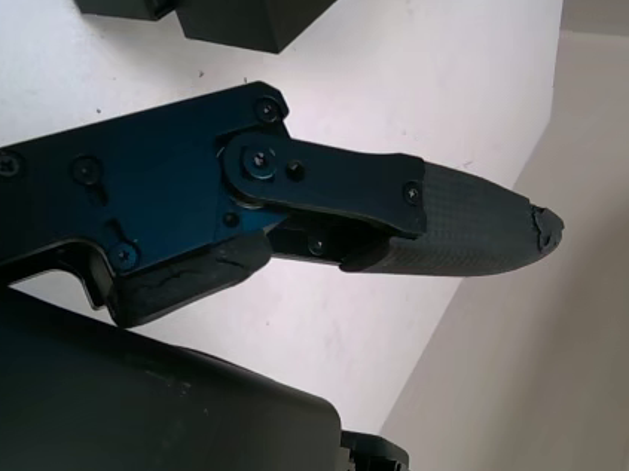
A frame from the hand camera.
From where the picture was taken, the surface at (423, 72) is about 474 millimetres away.
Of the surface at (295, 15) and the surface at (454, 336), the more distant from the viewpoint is the surface at (454, 336).
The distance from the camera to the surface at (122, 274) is 74 millimetres.
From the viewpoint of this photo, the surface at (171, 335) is 289 millimetres away.
